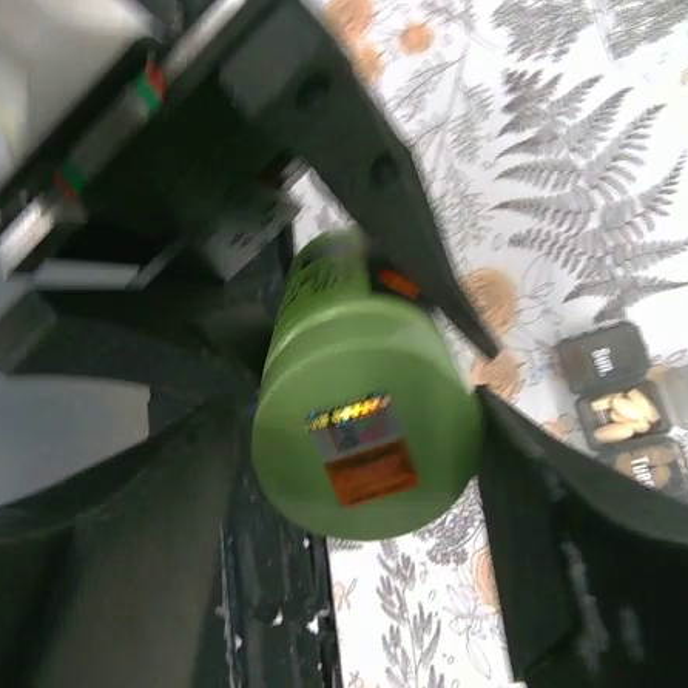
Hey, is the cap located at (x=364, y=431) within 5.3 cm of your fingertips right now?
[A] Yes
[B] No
A
